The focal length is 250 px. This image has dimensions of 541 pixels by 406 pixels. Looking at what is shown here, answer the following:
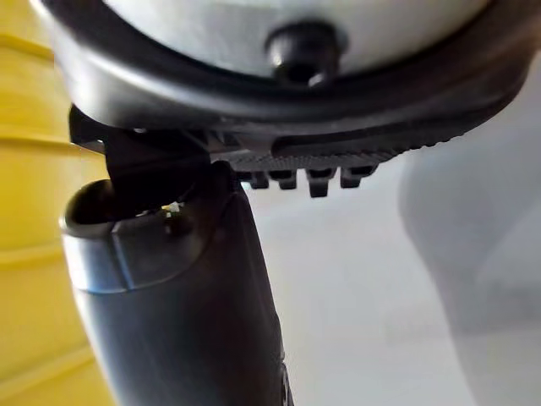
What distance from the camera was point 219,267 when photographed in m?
0.076

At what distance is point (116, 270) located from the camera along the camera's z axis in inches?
2.54

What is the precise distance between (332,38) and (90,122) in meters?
0.060

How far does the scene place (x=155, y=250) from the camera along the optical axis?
0.216ft

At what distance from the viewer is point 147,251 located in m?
0.065

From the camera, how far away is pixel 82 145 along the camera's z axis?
2.45 inches

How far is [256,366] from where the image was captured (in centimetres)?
8.6

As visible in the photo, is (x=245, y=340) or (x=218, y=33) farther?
(x=245, y=340)

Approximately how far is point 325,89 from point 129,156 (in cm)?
4.9

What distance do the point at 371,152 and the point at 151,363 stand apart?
94 mm

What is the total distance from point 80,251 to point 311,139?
6.3cm

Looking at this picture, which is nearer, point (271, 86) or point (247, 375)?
point (271, 86)

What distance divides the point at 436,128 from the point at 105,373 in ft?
0.390

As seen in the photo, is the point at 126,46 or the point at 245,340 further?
the point at 245,340

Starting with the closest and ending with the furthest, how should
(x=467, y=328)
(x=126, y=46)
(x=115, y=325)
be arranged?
(x=126, y=46), (x=115, y=325), (x=467, y=328)

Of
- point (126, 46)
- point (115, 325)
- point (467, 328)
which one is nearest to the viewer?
point (126, 46)

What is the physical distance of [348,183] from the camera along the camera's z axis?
0.372ft

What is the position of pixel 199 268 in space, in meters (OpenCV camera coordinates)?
(-0.022, 0.018, 0.073)

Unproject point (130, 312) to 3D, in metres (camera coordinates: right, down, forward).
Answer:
(-0.041, 0.030, 0.073)

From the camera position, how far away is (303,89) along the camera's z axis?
61mm

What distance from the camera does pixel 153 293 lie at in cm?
7.2

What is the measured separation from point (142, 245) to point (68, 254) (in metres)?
0.015

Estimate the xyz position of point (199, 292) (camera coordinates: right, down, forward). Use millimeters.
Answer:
(-22, 25, 75)
